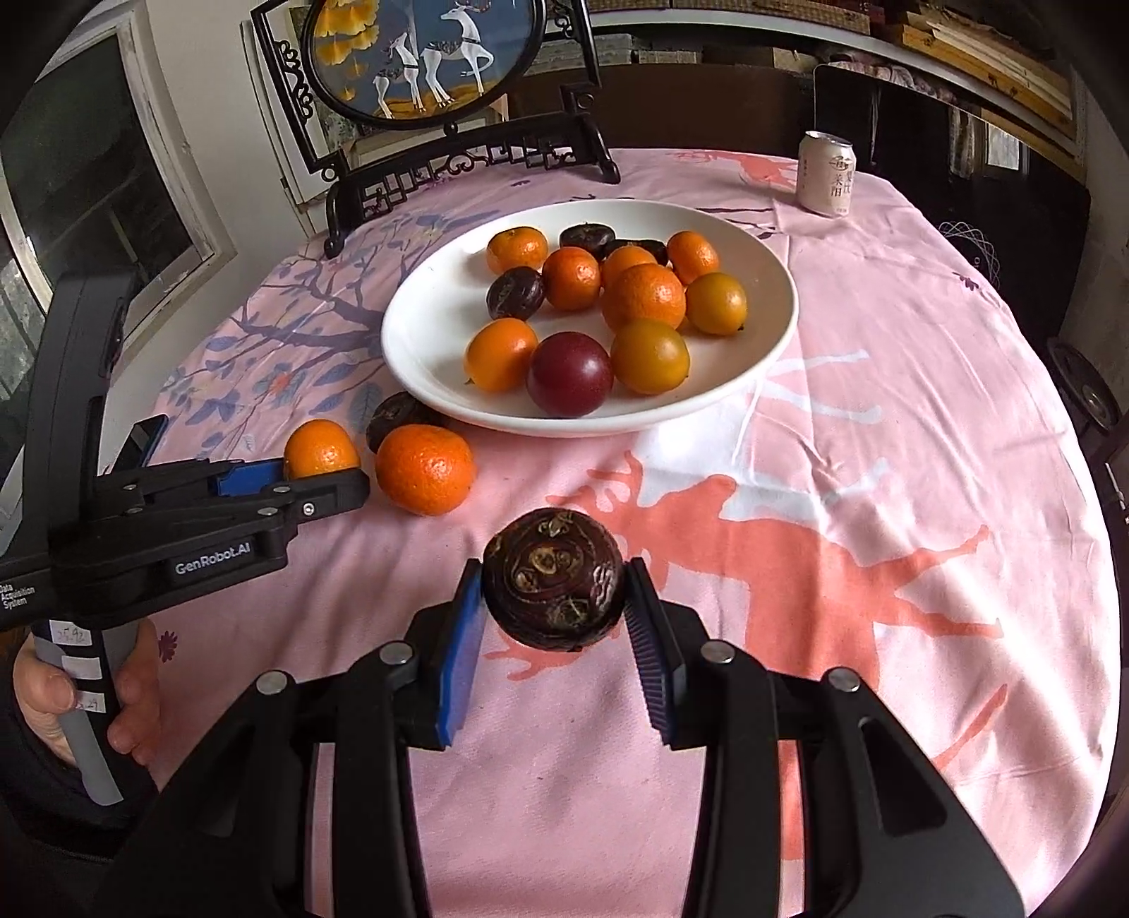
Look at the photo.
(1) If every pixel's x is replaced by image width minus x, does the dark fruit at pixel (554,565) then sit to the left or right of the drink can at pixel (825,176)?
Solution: Right
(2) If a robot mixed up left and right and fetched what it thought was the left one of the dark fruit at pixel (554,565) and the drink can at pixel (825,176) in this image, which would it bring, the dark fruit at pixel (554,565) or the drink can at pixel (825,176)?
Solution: The drink can
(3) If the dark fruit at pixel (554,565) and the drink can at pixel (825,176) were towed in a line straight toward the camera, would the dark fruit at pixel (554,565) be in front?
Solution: Yes
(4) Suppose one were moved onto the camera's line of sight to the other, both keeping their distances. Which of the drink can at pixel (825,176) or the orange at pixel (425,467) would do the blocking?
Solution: The orange
